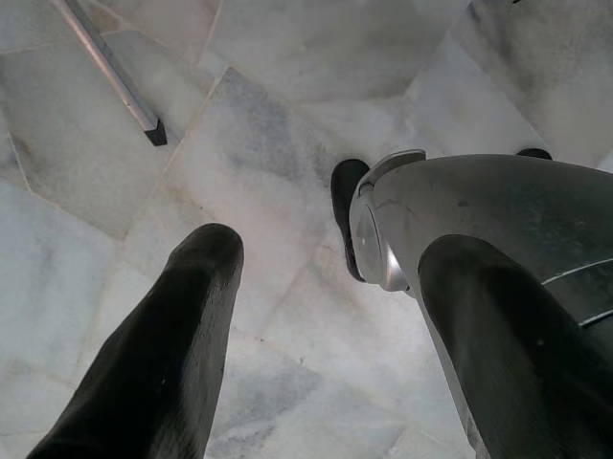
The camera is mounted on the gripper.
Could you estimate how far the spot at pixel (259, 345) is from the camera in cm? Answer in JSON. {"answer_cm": 63.8}
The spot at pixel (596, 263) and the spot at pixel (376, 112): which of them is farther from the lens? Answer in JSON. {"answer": "spot at pixel (376, 112)"}
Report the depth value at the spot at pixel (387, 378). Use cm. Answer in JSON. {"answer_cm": 64.4}
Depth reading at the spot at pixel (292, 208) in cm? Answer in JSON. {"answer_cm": 59.8}
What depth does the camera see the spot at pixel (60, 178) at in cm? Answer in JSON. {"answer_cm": 59.6}
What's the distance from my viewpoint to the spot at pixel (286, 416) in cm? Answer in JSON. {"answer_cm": 66.1}
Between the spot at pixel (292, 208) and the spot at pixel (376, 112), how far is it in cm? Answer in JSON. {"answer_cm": 19.2}
